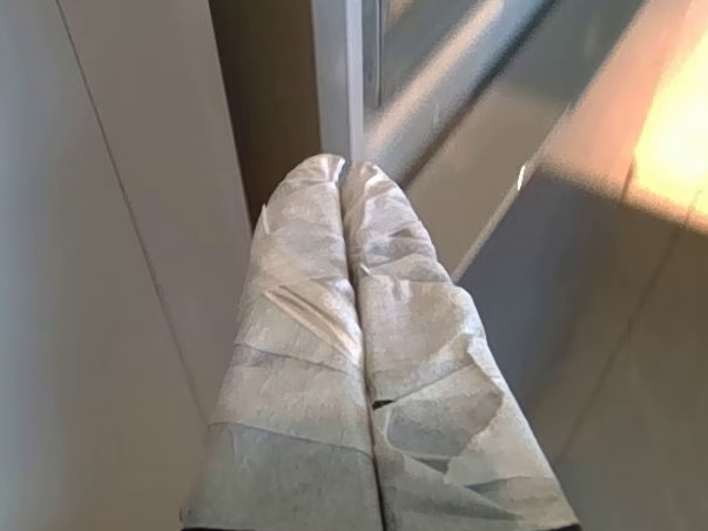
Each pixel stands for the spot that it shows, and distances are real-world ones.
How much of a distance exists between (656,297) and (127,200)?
1131 millimetres

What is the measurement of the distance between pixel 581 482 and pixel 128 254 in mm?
939

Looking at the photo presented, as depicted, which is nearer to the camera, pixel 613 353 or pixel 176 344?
pixel 176 344

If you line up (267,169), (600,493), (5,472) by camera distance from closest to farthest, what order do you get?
(5,472)
(267,169)
(600,493)

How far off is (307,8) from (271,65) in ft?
0.121

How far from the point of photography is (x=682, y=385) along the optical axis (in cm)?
116.7

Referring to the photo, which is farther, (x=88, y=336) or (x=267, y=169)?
(x=267, y=169)

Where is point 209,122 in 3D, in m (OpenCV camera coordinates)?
(-0.057, -0.055, 0.290)

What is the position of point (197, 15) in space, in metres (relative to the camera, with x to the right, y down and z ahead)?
(-0.054, -0.087, 0.256)

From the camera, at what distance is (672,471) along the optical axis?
3.577 ft

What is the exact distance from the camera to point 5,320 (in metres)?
0.235

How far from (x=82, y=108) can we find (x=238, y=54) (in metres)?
0.132

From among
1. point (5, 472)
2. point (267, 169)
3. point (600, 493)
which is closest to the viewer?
point (5, 472)

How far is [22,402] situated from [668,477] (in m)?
1.011

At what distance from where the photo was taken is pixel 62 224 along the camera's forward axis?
0.241 metres

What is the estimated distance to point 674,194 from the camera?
1.367 meters

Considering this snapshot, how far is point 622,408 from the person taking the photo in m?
1.145

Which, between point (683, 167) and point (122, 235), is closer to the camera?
point (122, 235)

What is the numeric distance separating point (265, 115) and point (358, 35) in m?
0.059

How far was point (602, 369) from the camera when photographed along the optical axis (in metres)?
1.181

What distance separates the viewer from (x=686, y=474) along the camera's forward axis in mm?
1089

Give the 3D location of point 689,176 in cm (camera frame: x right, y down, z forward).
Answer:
(58.0, -15.7, 138.8)

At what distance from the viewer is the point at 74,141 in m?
0.229
